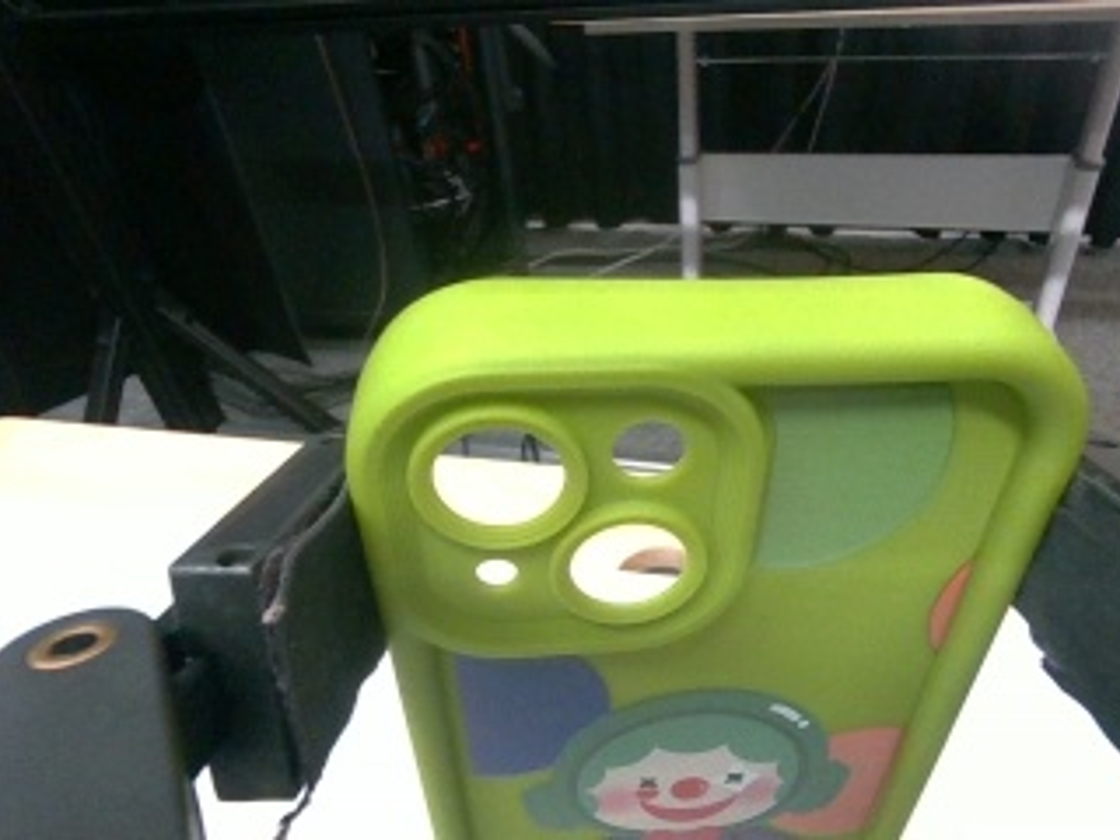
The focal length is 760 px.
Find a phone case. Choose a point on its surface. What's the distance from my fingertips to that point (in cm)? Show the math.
Where the fingertips would meet: pixel (685, 462), depth ≈ 11.2 cm
Phone case: pixel (691, 631), depth ≈ 8.4 cm
Ahead = object depth - fingertip depth = 8.4 - 11.2 = -2.8 cm
Right of the fingertips ≈ -0.2 cm
Down from the fingertips ≈ 1.7 cm
Distance = sqrt(ahead^2 + right^2 + down^2) = sqrt((-2.8)^2 + (-0.2)^2 + 1.7^2) = 3.3 cm
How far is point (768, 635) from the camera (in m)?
0.09
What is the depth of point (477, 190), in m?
1.93
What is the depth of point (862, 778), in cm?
10.8
